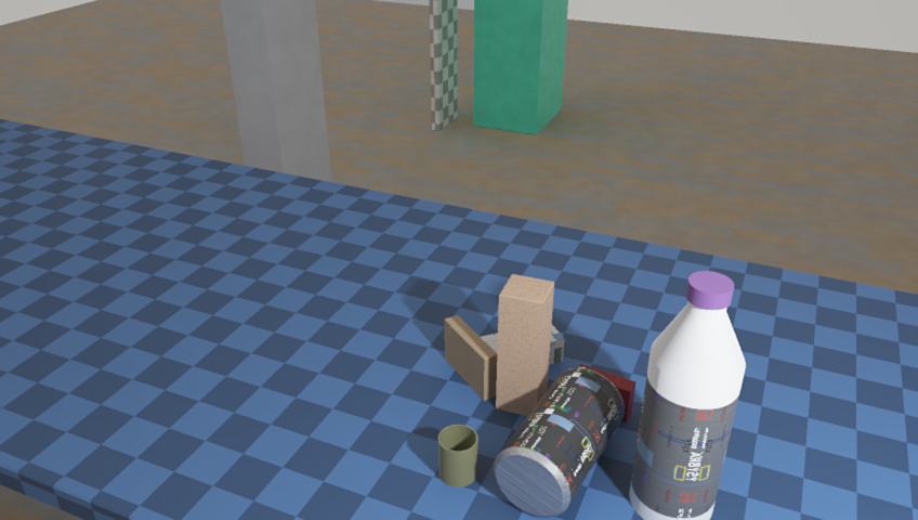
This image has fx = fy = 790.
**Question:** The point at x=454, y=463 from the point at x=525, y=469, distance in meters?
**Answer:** 0.066 meters

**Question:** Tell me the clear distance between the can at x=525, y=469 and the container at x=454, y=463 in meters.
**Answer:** 0.021 meters

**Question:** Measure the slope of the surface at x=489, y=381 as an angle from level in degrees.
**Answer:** 90°

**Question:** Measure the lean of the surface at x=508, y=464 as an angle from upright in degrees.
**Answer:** 0°

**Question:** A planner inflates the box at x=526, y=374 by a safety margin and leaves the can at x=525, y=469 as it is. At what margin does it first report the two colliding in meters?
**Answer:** 0.011 meters

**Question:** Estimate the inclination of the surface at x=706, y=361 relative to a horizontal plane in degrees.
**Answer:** 64°

